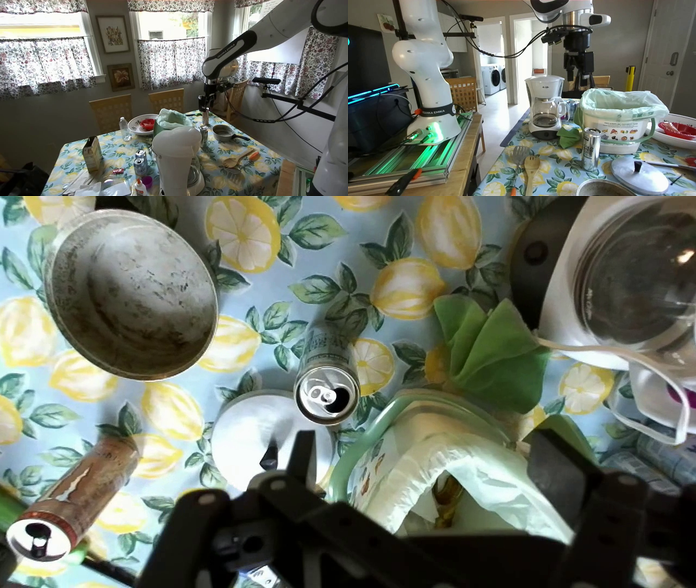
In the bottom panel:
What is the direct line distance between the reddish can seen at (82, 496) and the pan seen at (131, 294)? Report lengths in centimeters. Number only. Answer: 22
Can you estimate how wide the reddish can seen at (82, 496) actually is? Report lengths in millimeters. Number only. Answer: 53
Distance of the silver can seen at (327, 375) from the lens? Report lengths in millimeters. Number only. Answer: 323
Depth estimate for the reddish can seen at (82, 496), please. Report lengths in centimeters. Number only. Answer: 41
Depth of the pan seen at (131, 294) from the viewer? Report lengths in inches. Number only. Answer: 17
